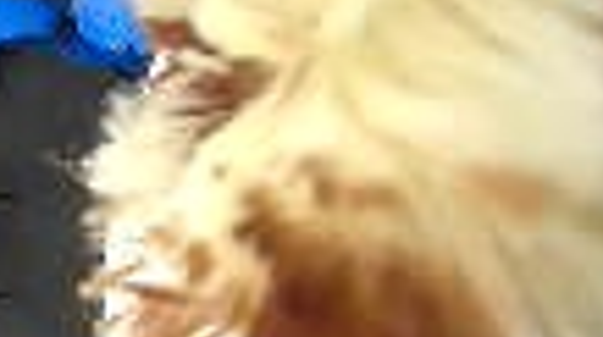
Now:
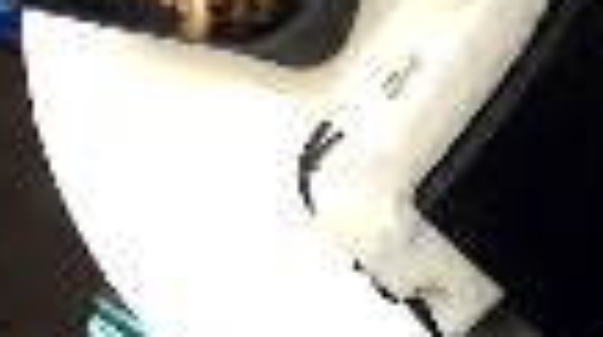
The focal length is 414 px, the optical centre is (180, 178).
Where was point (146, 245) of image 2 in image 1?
out of view
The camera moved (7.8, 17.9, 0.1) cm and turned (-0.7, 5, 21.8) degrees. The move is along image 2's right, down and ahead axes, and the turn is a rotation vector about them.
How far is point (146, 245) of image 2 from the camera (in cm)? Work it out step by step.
Same point in image 1: out of view, so can't triangulate
Depth ≈ 41.6 cm
